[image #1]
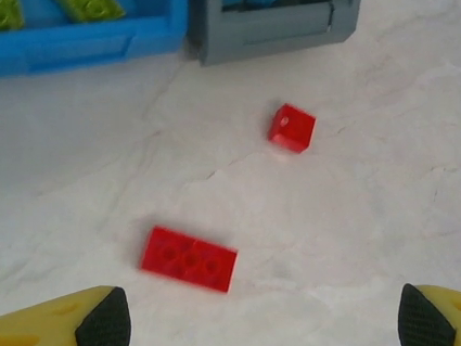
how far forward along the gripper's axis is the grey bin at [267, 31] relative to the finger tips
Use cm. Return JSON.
{"result_cm": 28.7}
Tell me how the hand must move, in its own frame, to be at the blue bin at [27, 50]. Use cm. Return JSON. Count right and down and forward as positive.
{"right_cm": -14.7, "down_cm": -1.1, "forward_cm": 19.9}
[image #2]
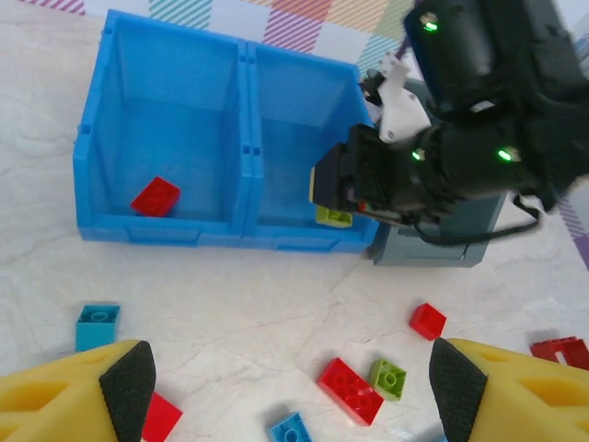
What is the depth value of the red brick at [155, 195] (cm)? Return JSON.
{"result_cm": 39.2}
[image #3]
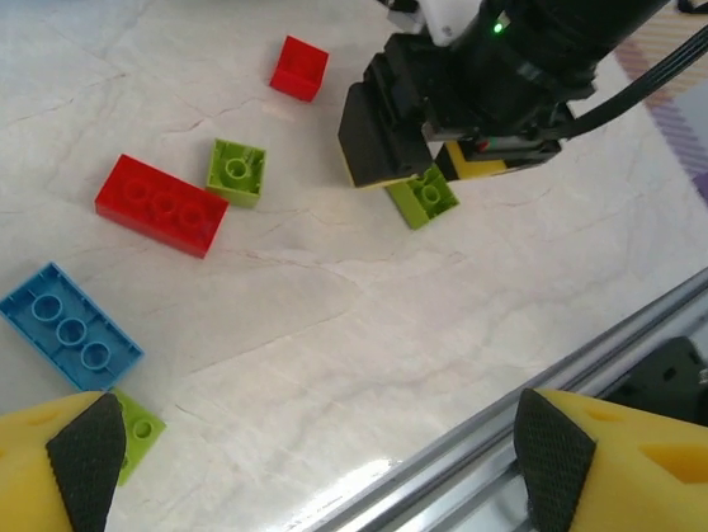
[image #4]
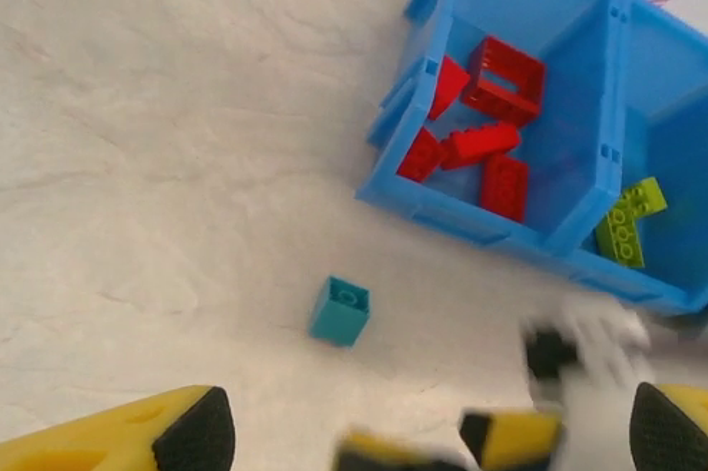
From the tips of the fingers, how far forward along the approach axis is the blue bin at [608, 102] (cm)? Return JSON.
{"result_cm": 34.1}
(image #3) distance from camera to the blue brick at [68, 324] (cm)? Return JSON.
{"result_cm": 23.3}
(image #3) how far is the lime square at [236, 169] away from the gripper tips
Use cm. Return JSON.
{"result_cm": 22.2}
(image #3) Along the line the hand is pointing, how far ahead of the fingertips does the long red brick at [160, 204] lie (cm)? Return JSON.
{"result_cm": 18.0}
